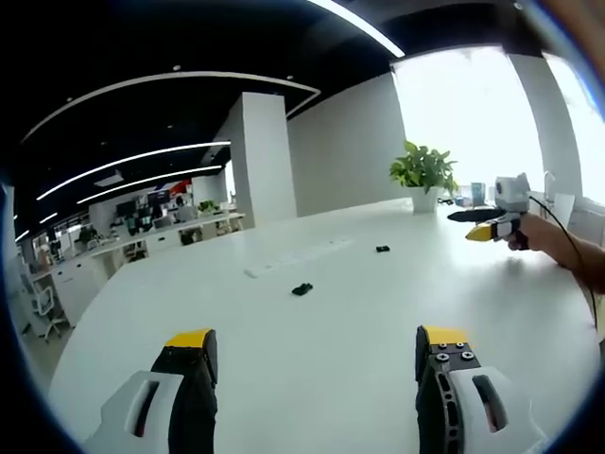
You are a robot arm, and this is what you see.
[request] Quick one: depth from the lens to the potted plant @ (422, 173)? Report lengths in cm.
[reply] 78.4 centimetres
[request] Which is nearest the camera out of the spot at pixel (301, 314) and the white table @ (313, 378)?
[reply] The white table @ (313, 378)
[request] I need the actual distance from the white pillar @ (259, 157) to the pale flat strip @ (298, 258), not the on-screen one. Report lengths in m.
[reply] 2.397 metres
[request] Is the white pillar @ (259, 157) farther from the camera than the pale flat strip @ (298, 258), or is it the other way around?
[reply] The white pillar
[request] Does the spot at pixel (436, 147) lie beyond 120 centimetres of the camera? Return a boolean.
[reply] True
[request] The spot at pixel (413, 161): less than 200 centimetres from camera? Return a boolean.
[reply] True
